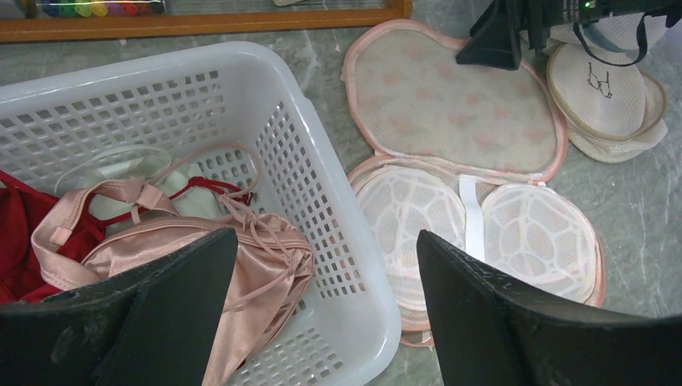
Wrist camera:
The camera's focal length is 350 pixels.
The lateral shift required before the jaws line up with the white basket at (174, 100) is 12.6 cm left.
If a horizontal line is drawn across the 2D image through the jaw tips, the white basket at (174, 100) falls above it.
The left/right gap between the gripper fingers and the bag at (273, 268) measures 4.4 cm left.
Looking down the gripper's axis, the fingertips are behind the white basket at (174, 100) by 14.7 cm.
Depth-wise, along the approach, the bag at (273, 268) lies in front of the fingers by 4.2 cm.
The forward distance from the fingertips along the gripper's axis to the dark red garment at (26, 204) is 7.6 cm.
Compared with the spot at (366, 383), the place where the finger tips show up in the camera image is higher.
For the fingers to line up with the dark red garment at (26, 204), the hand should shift 23.3 cm left.
